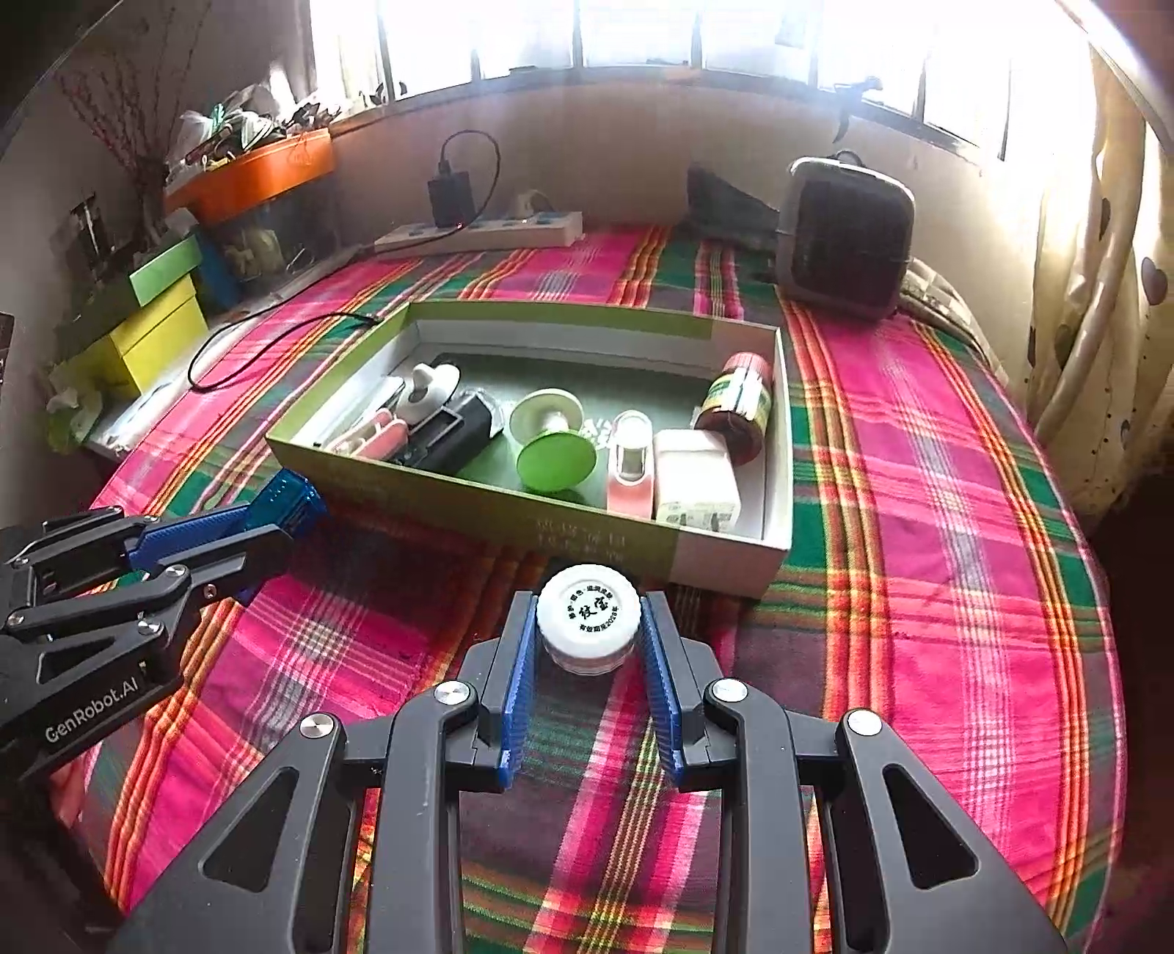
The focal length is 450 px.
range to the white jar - 0.112 meters
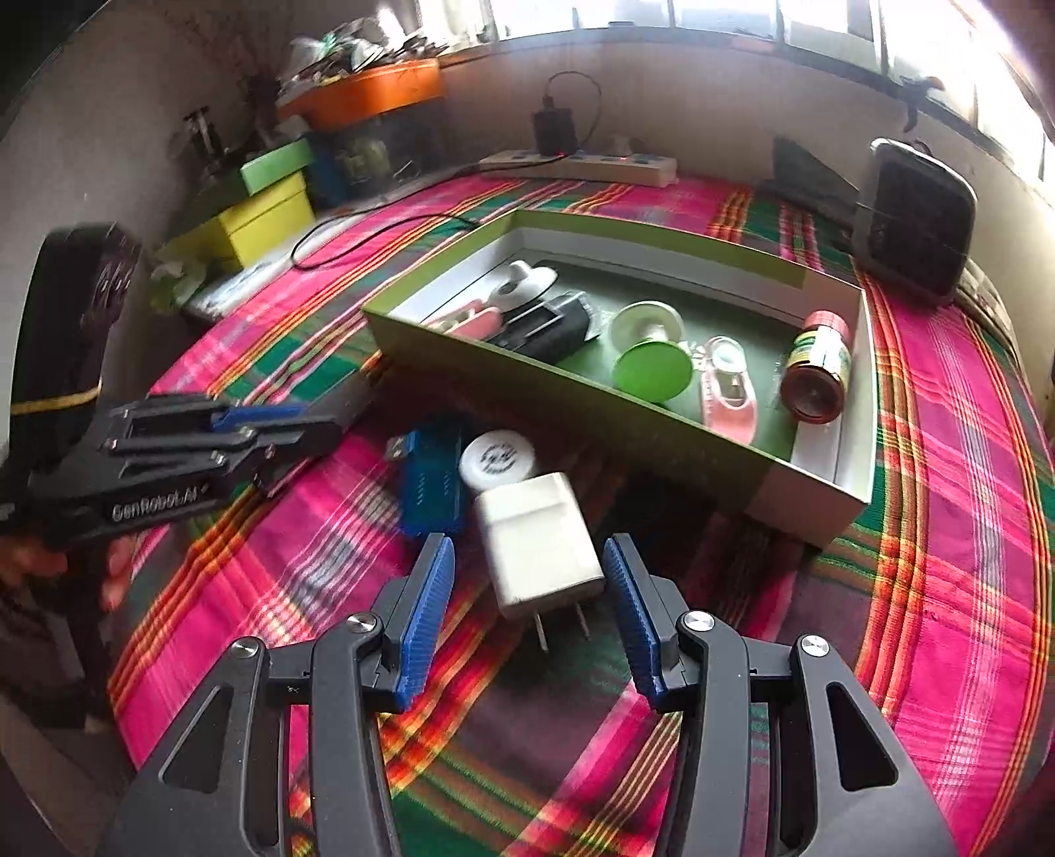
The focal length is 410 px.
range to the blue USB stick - 0.147 meters
